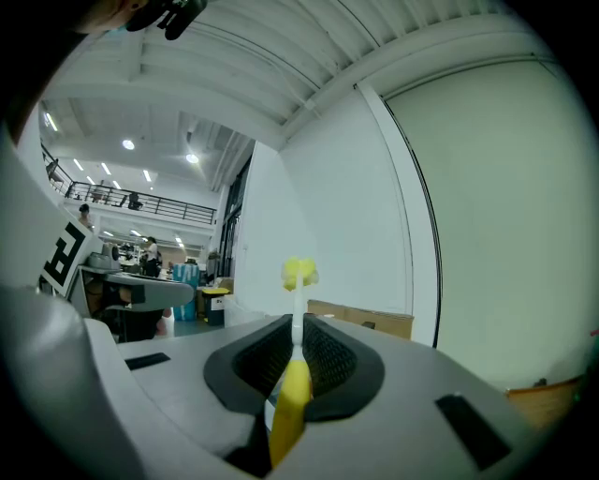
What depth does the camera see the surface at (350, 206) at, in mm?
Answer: Somewhere near 808 millimeters.
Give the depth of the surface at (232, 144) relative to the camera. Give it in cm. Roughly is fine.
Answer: The surface at (232, 144) sits about 408 centimeters away.
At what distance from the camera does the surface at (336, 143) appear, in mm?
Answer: Estimated at 986 millimeters.
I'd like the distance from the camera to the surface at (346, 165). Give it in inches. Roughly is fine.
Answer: Maybe 35 inches.
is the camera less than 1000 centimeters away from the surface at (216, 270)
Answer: Yes
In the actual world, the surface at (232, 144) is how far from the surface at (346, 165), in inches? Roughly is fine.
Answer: roughly 201 inches
